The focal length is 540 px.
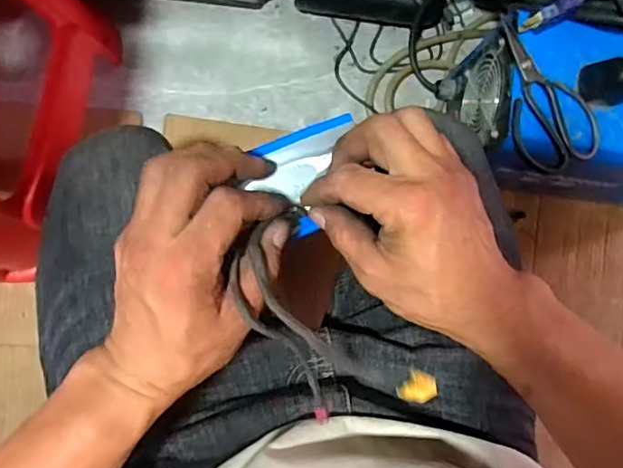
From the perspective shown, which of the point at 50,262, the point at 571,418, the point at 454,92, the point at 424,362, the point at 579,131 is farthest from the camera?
the point at 454,92

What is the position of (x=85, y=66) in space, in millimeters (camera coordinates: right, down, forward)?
(-252, -188, 620)

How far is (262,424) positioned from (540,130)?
0.382m

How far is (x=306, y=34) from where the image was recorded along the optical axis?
2.531ft

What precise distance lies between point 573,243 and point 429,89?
0.316m

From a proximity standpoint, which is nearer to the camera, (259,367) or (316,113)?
(259,367)

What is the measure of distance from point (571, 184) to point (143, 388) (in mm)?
565

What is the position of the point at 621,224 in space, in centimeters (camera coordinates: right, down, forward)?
(46.6, -1.5, 79.2)

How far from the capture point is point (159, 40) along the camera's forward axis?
749 mm

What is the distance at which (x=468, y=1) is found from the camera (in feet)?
2.588

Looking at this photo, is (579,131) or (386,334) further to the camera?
(579,131)

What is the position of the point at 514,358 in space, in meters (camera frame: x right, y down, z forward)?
(0.119, 0.073, 0.313)

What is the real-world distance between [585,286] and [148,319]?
695mm

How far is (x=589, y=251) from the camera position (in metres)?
0.795

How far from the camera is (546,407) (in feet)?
1.036

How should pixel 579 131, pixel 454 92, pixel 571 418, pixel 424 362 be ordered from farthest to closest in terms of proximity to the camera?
pixel 454 92, pixel 579 131, pixel 424 362, pixel 571 418

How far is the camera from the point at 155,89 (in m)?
0.747

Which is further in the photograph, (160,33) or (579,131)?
(160,33)

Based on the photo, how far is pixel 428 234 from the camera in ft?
1.008

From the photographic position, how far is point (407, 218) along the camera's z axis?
0.306 m

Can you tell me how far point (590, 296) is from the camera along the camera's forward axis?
795 mm

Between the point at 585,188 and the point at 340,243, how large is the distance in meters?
0.468

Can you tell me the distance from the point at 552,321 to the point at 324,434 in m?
0.173
